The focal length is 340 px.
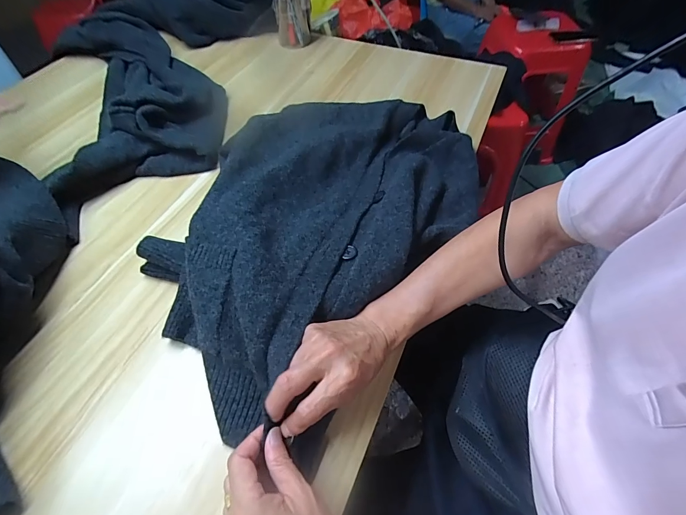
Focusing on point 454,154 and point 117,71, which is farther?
point 117,71

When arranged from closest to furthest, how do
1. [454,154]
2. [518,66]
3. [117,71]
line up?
1. [454,154]
2. [117,71]
3. [518,66]

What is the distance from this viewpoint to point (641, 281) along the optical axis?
267mm

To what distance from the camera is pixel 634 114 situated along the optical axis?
4.940 ft

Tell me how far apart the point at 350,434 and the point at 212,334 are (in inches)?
7.15

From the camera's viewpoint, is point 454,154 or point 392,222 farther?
point 454,154

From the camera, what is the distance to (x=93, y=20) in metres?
0.825

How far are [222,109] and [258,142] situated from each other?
0.780ft

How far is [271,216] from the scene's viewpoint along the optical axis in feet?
1.443

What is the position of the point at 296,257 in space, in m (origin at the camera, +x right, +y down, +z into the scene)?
(-0.055, 0.000, 0.404)

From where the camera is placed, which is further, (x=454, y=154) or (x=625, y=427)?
(x=454, y=154)

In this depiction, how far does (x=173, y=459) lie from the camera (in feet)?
1.139

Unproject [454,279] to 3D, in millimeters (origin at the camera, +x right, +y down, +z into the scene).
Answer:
(125, 25, 380)

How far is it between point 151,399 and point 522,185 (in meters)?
1.717

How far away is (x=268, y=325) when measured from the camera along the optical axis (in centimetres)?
35.0

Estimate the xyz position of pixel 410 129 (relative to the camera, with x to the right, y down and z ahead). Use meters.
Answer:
(0.115, -0.217, 0.581)

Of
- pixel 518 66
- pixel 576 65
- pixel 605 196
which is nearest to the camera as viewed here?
pixel 605 196

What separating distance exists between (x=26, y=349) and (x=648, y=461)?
0.621m

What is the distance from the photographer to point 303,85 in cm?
77.2

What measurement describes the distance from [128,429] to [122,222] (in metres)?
0.319

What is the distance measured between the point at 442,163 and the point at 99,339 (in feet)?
1.772

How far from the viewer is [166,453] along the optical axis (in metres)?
0.350

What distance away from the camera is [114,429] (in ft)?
1.192
